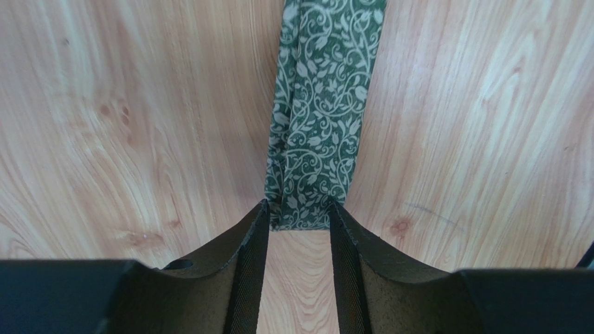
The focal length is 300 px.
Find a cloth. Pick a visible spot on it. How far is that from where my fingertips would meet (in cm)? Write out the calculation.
Where the fingertips would meet: pixel (299, 208), depth ≈ 14.9 cm
Cloth: pixel (331, 29), depth ≈ 11.9 cm
Forward = object depth − fingertip depth = 11.9 − 14.9 = -3.0 cm
Right of the fingertips ≈ 1.3 cm
Down from the fingertips ≈ -7.5 cm
Total distance = √(forward² + right² + down²) = √((-3.0)² + 1.3² + (-7.5)²) = 8.2 cm
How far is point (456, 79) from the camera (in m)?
0.137
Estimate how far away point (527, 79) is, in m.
0.135
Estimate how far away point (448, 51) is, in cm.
13.1
